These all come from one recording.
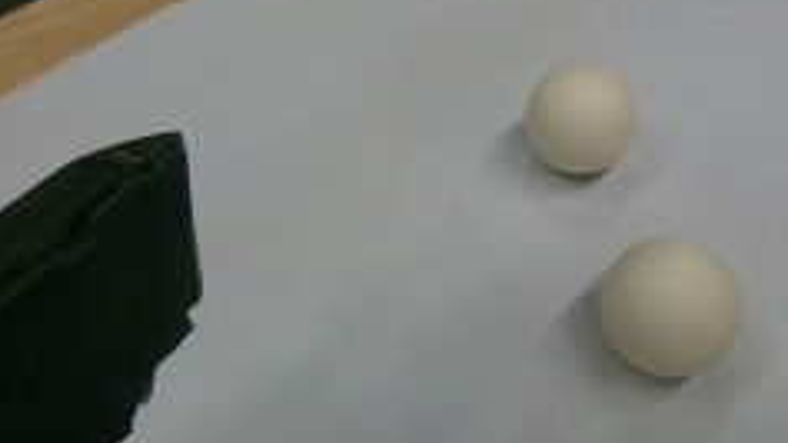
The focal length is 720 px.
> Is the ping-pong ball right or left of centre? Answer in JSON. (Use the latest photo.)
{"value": "right"}
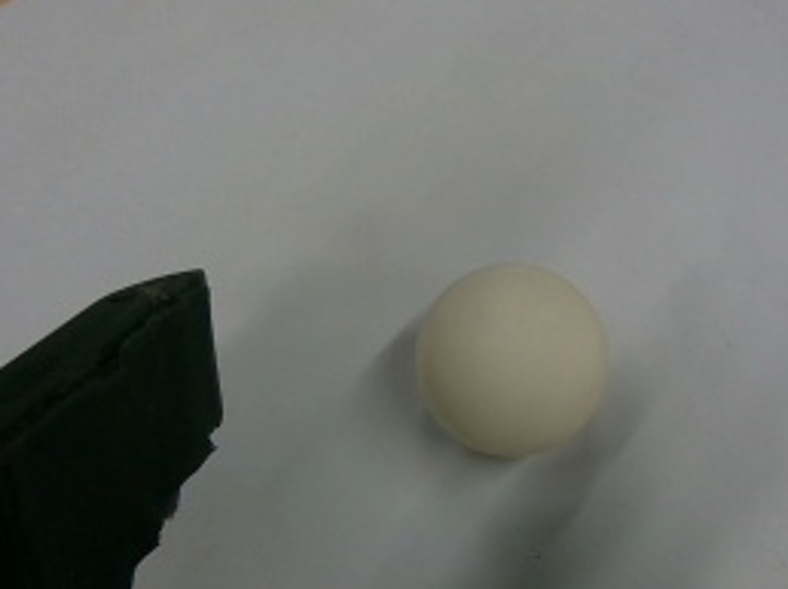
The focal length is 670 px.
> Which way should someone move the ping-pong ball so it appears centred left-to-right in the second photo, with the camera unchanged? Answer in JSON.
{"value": "left"}
